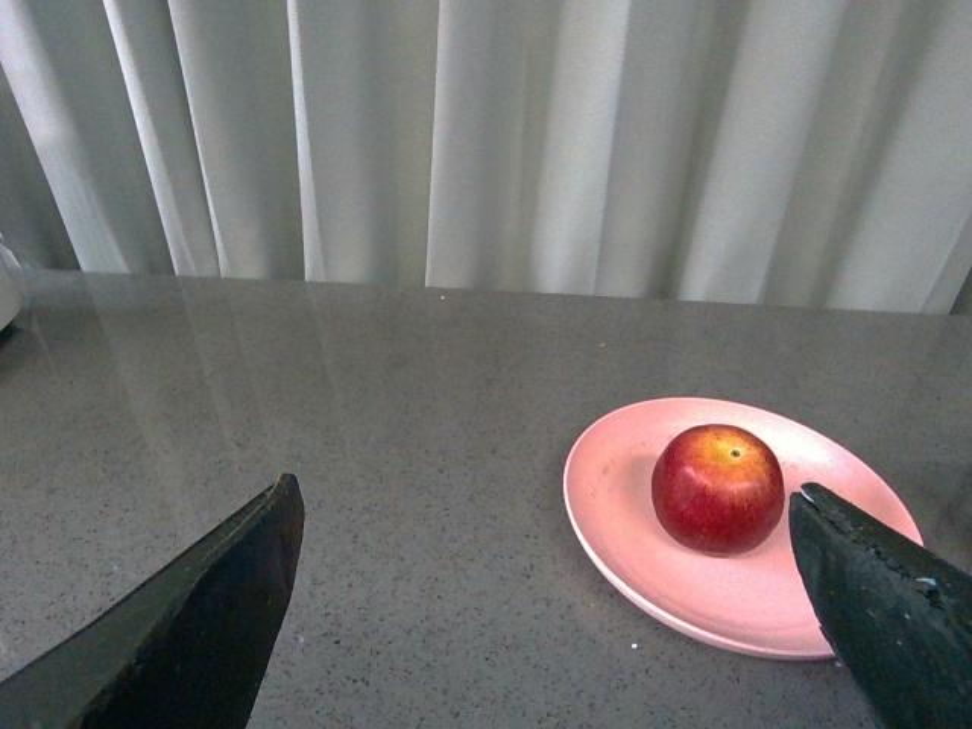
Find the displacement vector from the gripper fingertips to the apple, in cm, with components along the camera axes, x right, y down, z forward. 12.9, 4.1, 25.7
